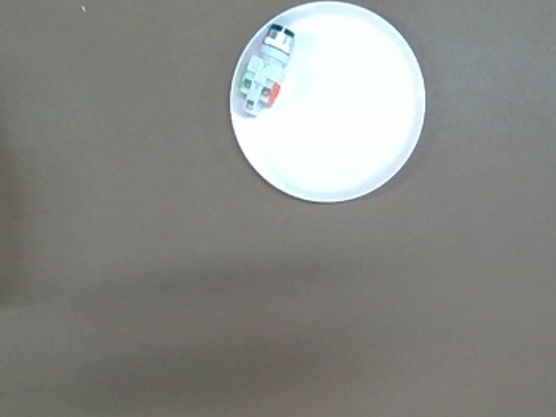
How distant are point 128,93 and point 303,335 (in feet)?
0.980

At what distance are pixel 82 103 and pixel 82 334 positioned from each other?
0.239m

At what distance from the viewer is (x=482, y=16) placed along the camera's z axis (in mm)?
578

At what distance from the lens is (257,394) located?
637 millimetres

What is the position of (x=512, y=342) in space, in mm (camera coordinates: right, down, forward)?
(241, 137, 598)

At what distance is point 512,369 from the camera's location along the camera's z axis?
0.600 meters

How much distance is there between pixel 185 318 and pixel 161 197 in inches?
5.02

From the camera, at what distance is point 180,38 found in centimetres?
61.7

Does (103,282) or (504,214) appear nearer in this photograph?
(504,214)

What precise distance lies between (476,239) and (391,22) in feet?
0.738

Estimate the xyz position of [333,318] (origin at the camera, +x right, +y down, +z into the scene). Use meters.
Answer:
(0.057, 0.114, 0.620)

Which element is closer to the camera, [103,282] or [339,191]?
[339,191]

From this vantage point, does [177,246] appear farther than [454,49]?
Yes

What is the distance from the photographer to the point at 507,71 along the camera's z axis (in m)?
0.579

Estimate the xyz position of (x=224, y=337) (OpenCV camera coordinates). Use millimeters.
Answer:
(-56, 136, 636)

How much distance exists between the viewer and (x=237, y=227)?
62.5 cm

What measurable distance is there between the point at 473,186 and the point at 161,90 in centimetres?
32.0

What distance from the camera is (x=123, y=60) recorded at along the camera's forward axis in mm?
626

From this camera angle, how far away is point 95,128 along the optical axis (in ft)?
2.083

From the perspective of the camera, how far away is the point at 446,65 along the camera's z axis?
58.6 cm

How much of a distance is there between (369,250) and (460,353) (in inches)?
5.64
